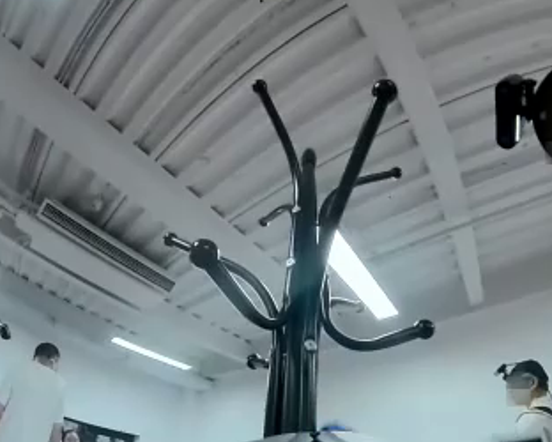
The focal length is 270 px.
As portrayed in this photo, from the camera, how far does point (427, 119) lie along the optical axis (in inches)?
55.11

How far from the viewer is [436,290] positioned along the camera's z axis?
2.63 meters

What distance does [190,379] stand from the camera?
13.854ft

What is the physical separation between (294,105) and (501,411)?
2985mm

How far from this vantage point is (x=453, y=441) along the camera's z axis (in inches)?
59.52

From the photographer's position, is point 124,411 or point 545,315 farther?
point 124,411

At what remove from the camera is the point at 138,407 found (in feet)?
12.41

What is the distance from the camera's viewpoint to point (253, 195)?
7.135 feet

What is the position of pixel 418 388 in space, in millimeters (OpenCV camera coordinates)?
(1443, 1634, 2068)

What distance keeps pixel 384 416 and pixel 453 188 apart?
232.1cm

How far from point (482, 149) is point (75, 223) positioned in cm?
327.3

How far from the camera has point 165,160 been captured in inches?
80.38

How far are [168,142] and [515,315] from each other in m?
3.39

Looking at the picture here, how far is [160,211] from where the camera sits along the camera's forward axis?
76.88 inches

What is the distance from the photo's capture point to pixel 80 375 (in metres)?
3.43

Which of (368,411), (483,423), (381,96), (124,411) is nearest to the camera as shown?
(381,96)

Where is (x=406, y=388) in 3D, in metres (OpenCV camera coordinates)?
(1.340, 1.674, 2.147)

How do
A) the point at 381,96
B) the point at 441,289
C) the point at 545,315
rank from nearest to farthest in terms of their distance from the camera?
the point at 381,96 < the point at 545,315 < the point at 441,289

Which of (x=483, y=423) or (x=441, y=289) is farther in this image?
(x=441, y=289)

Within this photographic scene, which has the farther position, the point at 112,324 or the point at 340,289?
the point at 112,324

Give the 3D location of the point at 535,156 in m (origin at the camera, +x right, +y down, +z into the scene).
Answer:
(1.905, -0.653, 1.546)

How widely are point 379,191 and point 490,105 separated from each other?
99.8cm

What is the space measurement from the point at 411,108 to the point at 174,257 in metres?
2.46
